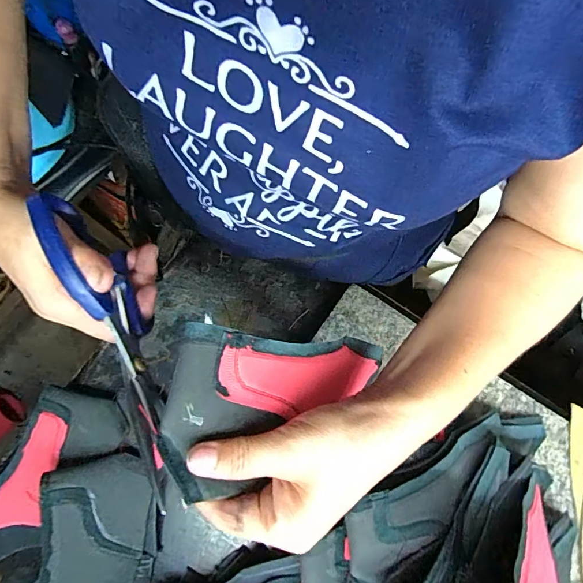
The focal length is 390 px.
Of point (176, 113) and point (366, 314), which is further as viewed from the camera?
point (366, 314)

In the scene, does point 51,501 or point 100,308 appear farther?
point 51,501

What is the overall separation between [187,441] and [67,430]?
0.807 feet

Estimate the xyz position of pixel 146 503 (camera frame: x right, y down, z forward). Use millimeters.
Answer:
(-135, 200, 370)

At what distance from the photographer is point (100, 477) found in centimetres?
36.3

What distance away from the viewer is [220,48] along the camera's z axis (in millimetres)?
191

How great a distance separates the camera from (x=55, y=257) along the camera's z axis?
8.48 inches

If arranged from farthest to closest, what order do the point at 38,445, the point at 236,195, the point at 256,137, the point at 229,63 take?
the point at 38,445 → the point at 236,195 → the point at 256,137 → the point at 229,63

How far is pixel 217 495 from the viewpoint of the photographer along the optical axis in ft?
0.67

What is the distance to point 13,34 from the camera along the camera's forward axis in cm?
29.0

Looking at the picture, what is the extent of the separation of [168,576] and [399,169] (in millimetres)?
420

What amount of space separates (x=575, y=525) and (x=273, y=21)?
0.47 m

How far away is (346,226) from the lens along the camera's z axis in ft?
0.85

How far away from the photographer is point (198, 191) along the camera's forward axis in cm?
31.3

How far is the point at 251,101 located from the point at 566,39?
0.452ft

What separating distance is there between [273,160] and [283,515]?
0.19 metres

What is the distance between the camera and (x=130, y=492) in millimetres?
367

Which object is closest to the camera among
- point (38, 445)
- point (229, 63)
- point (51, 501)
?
point (229, 63)

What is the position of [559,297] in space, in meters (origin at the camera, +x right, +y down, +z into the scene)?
(0.188, 0.004, 0.262)

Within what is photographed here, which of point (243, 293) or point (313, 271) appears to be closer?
point (313, 271)

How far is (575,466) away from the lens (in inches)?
14.32

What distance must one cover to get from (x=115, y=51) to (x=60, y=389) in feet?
1.05

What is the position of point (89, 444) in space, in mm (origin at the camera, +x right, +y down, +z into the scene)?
(-197, 150, 389)
